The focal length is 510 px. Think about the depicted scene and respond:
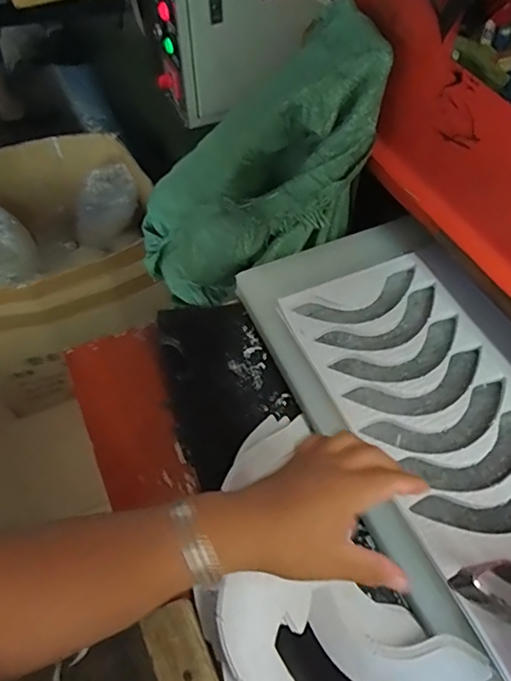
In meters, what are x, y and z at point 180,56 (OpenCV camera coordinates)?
(-0.148, -0.564, 1.019)

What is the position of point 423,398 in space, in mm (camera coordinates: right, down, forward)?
(176, 61, 536)

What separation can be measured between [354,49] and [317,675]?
0.602 meters

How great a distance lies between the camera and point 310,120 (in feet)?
1.822

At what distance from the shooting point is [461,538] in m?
0.448

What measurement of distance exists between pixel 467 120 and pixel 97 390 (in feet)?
1.536

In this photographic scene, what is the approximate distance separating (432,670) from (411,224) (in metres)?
0.500

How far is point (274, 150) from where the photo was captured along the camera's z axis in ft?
2.045

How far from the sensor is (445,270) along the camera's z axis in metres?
0.605

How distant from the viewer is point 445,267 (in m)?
0.604

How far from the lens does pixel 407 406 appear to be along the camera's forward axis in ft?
1.751

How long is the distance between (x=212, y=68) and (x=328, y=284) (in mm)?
637

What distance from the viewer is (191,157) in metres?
0.883

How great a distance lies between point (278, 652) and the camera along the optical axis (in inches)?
16.46

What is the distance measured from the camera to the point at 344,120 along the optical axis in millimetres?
575

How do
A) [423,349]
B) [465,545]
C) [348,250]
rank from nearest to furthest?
[465,545], [423,349], [348,250]

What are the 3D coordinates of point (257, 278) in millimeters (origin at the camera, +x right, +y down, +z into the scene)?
(2, -75, 629)

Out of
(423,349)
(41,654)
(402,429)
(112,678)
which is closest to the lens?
(41,654)

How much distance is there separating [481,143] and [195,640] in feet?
1.685

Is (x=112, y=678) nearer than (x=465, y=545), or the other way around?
(x=465, y=545)

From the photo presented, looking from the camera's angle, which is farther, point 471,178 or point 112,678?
point 112,678

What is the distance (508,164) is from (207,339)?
35.6cm

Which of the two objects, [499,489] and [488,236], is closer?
[499,489]
